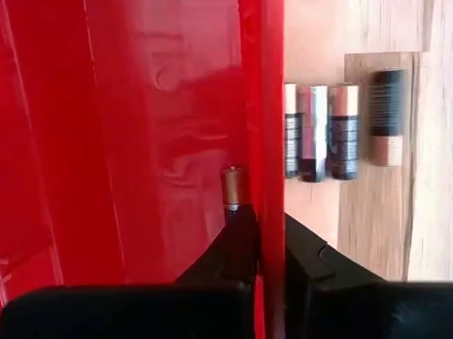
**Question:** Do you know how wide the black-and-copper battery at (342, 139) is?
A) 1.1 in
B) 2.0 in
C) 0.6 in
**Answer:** C

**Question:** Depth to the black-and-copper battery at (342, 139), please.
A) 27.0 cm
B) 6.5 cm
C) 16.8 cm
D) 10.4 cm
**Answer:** C

